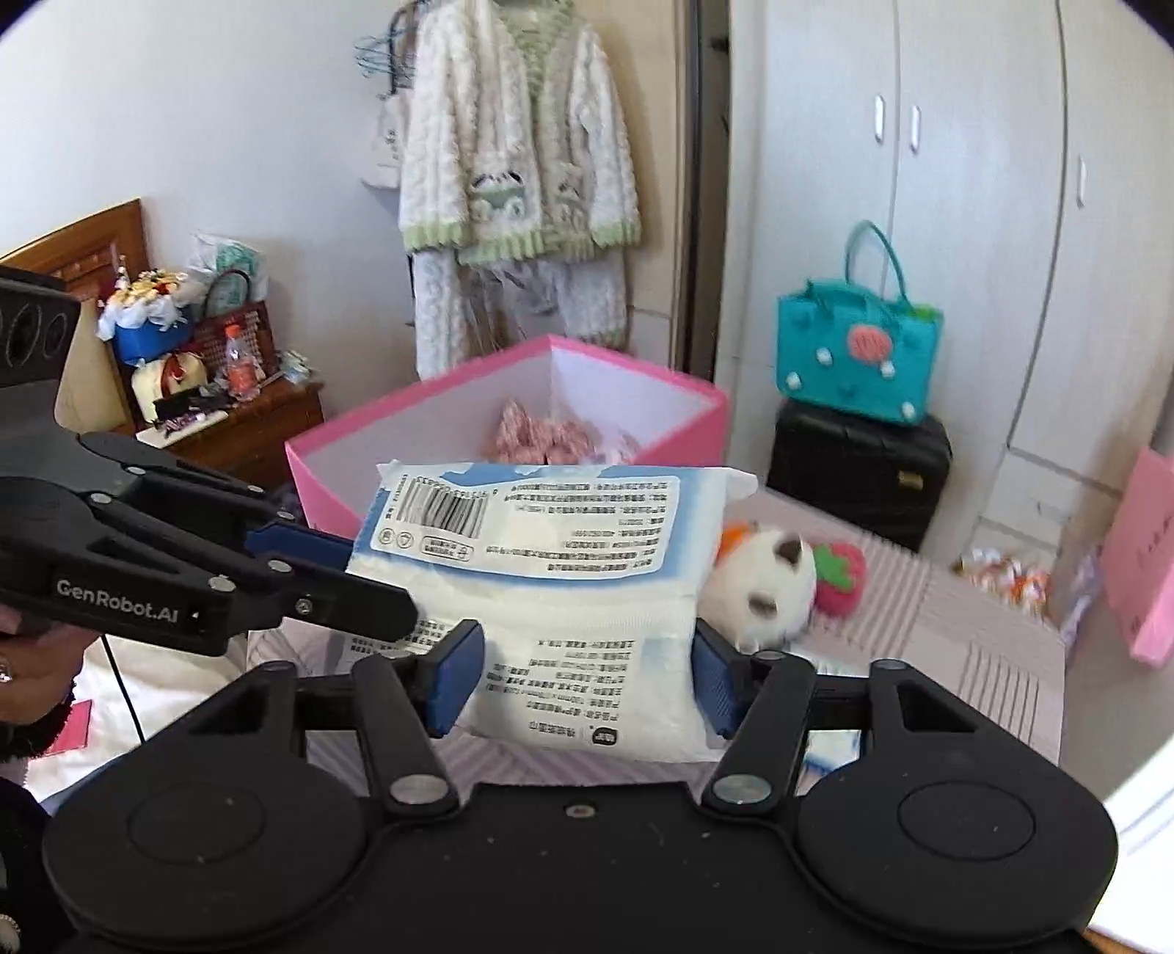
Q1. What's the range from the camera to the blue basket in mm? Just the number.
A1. 906

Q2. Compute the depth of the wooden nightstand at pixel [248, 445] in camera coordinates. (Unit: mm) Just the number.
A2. 1075

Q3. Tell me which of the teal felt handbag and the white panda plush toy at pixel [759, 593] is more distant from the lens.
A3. teal felt handbag

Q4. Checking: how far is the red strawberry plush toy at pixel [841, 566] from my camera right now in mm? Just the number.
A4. 370

